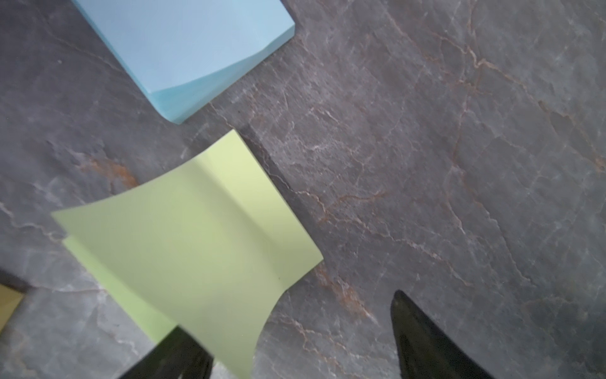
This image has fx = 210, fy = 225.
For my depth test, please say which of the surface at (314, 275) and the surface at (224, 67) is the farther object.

the surface at (314, 275)

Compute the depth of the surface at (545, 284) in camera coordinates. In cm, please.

about 15.0 centimeters

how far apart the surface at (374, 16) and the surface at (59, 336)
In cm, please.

about 22.6 centimeters

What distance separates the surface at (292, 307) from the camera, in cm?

about 11.9 centimeters

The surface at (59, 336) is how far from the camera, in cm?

about 10.1 centimeters

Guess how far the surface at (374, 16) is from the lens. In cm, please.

about 12.5 centimeters

